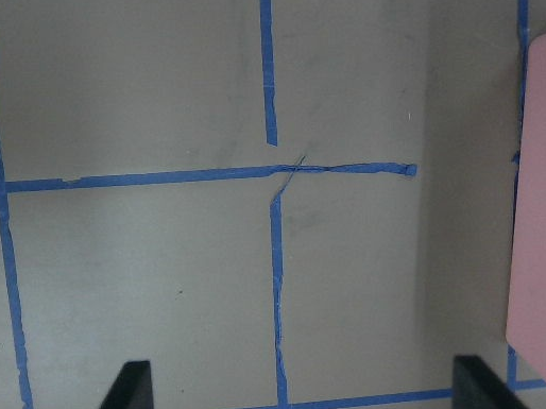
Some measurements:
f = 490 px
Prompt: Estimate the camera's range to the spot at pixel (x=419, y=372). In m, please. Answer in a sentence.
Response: It's 0.502 meters away.

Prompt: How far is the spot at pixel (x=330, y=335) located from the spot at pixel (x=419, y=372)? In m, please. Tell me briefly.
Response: 0.100 meters

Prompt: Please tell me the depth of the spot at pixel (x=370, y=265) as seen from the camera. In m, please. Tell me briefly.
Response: 0.478 meters, roughly.

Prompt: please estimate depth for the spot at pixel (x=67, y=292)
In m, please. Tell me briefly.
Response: Around 0.452 meters.

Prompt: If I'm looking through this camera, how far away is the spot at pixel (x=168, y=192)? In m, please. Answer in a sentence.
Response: The depth is 0.446 meters.

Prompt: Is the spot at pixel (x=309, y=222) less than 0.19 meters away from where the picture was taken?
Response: Nope

